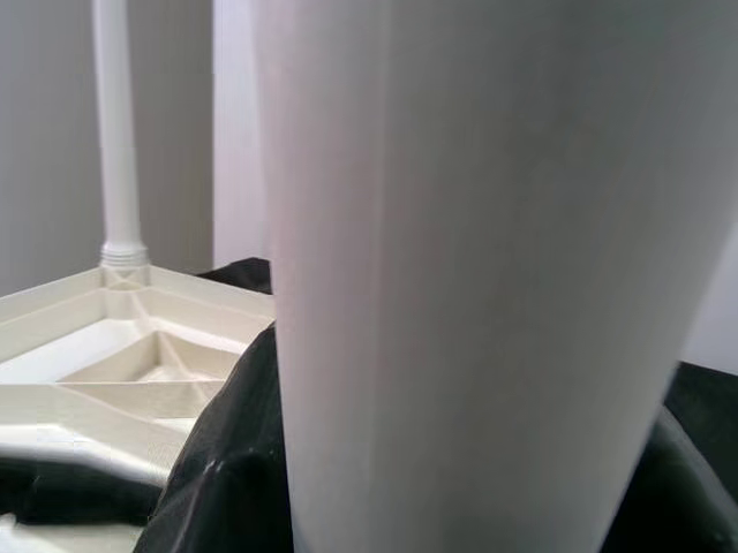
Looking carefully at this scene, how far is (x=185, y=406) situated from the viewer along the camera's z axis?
33.0 cm

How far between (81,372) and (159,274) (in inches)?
6.60

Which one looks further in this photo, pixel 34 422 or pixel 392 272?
pixel 34 422

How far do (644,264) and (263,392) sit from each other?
5.1cm

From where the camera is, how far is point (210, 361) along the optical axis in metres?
0.375

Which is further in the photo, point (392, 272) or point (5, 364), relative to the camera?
point (5, 364)

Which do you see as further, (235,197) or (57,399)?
(235,197)

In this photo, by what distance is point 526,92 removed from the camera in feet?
0.140

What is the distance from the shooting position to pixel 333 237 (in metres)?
0.052

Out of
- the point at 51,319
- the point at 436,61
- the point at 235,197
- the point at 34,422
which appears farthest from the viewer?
the point at 235,197

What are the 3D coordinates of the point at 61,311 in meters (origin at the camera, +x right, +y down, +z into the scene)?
(-0.290, 0.039, 0.438)

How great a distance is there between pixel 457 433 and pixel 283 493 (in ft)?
0.083

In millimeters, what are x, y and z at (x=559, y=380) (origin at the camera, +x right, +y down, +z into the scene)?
(22, 13, 53)

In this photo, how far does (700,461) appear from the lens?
6.5 cm

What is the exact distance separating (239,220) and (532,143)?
31.41 inches

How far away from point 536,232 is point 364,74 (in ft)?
0.075

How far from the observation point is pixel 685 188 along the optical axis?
0.158 feet

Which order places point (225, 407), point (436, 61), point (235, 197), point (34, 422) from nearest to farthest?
1. point (436, 61)
2. point (225, 407)
3. point (34, 422)
4. point (235, 197)

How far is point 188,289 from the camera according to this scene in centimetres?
48.1

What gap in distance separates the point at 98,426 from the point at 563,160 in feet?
1.088

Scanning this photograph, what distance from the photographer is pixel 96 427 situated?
0.962 ft

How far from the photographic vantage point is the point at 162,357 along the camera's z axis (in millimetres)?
380

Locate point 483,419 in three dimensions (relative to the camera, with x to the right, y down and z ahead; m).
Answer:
(0.013, 0.018, 0.055)
